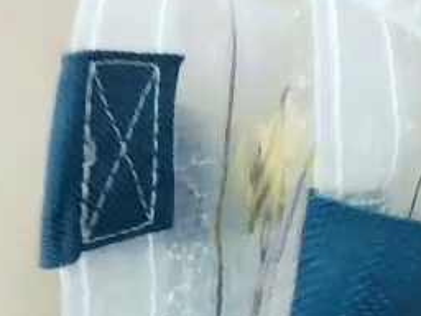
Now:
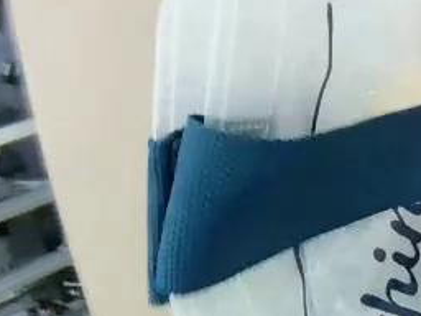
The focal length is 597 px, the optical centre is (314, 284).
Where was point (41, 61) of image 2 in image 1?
out of view
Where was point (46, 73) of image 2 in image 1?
out of view
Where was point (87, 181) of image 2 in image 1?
out of view
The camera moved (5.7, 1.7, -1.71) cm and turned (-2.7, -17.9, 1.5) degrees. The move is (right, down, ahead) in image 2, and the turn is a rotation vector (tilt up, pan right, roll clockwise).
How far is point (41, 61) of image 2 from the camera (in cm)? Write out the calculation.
Same point in image 1: out of view, so can't triangulate
Estimated depth ~ 63.3 cm
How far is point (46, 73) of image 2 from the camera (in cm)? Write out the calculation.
Same point in image 1: out of view, so can't triangulate
Estimated depth ~ 63.4 cm
